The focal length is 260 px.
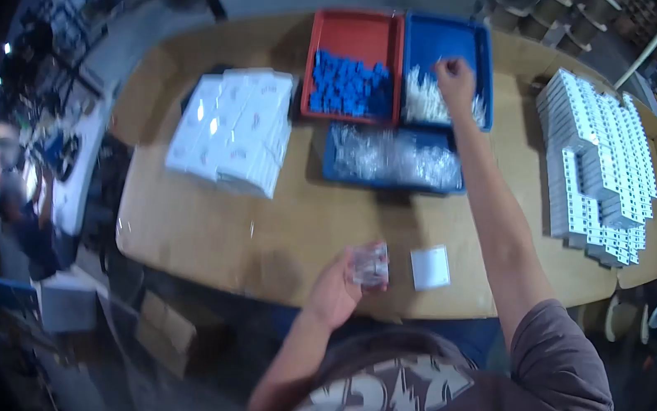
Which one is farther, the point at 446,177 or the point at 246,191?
the point at 246,191

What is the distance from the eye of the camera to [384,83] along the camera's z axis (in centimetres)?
58.3

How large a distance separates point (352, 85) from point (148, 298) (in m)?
1.346

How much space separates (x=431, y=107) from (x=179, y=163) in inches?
24.92

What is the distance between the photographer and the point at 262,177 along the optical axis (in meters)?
0.558

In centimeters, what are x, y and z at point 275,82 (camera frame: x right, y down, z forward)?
(-13.1, -28.8, 55.0)

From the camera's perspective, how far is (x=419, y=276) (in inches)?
21.21

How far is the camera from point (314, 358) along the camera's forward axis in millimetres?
363

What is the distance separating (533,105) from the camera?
0.585 meters

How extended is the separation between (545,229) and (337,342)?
0.623 meters

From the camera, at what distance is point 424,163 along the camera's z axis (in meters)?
0.573

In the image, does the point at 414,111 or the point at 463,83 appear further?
the point at 414,111

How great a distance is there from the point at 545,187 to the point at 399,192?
0.459 metres

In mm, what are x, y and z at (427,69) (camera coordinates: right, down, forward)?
(248, -348, 551)

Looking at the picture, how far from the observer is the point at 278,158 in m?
0.627

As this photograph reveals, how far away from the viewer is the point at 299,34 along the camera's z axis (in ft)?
2.314

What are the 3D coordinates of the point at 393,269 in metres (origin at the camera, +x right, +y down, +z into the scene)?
(0.147, 0.149, 0.560)

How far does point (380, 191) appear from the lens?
22.95 inches

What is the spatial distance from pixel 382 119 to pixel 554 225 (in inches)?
22.18

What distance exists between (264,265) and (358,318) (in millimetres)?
282
